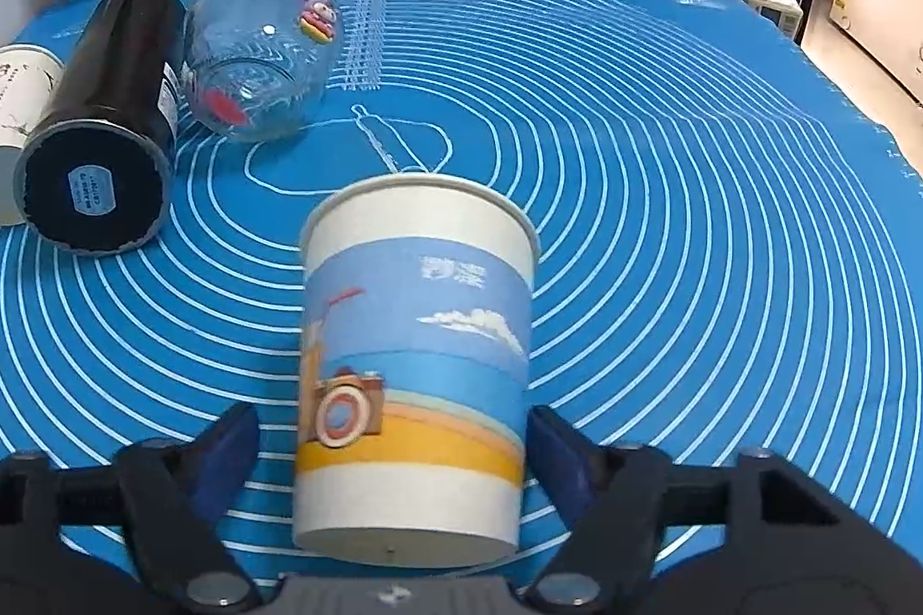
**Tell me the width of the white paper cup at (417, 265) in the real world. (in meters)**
0.053 m.

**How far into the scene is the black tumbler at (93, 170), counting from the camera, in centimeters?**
21.0 cm.

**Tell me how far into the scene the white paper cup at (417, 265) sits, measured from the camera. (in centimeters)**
13.7 cm.

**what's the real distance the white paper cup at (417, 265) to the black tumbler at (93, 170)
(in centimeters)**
14.7 cm.

